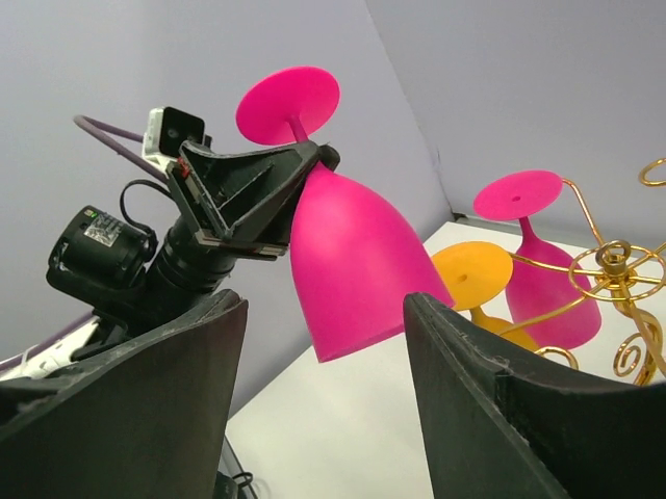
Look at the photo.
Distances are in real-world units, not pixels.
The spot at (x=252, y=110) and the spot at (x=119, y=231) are 14.7 cm apart.
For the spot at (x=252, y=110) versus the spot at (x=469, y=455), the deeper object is the spot at (x=252, y=110).
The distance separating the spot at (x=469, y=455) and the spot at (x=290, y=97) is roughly 23.5 cm.
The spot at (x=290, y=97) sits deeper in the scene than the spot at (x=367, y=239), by 5.2 cm.
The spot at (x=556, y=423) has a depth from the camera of 5.4 cm.
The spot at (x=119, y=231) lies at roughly 31.7 cm from the camera.
